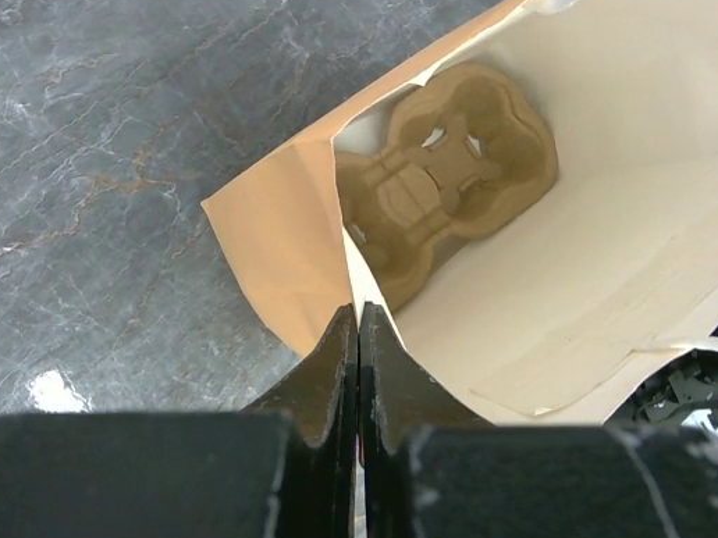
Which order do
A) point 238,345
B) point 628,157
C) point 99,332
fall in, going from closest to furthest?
point 628,157 < point 99,332 < point 238,345

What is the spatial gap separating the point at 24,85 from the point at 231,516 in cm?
38.9

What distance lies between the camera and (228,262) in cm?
36.3

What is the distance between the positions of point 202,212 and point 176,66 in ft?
0.335

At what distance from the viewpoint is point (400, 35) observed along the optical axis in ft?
1.405

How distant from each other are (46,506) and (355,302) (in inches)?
4.34

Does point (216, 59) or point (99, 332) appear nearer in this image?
point (99, 332)

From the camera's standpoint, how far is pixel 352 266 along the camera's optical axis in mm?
145

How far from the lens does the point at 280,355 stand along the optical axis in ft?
1.255

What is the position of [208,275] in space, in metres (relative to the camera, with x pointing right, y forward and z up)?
(-0.101, 0.369, -0.005)

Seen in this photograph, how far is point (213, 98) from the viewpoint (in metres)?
0.376

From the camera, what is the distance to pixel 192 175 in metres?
0.369

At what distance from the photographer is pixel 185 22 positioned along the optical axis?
37.2 cm

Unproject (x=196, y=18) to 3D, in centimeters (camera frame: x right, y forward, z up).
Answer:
(-11.3, 37.5, 17.5)

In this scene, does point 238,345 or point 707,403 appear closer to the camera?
point 238,345

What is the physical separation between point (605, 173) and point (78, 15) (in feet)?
1.126

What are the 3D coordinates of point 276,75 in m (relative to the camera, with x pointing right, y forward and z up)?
(-0.060, 0.392, 0.141)

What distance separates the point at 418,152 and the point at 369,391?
0.284m

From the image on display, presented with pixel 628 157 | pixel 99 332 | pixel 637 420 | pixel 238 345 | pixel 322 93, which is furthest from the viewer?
pixel 637 420

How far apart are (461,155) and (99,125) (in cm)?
23.5

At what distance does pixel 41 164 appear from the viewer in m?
0.338

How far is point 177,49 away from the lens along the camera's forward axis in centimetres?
37.0
